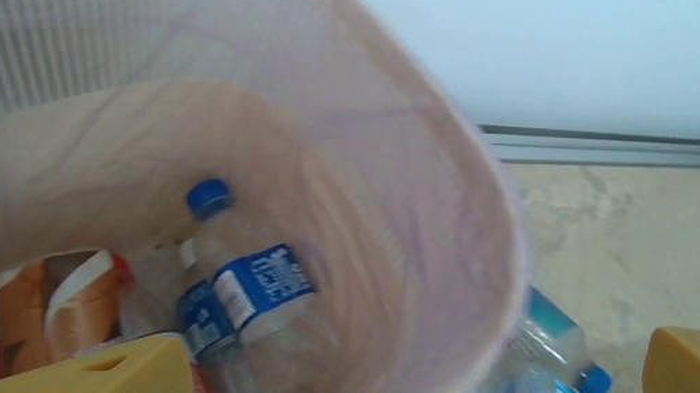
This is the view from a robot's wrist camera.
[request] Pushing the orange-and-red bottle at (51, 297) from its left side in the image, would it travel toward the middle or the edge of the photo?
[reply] The middle.
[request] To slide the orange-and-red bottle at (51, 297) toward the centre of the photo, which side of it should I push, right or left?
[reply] Left.
